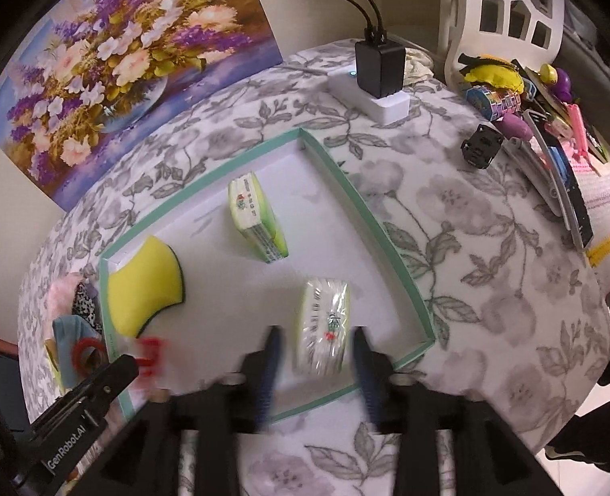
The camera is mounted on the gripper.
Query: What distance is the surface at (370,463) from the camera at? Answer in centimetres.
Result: 13 centimetres.
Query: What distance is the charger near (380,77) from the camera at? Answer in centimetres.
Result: 21 centimetres.
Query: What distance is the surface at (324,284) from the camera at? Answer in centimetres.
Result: 13 centimetres.
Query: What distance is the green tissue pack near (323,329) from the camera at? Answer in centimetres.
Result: 12 centimetres.
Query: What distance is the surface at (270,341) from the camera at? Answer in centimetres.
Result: 10 centimetres.
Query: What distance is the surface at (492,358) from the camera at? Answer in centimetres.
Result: 14 centimetres.
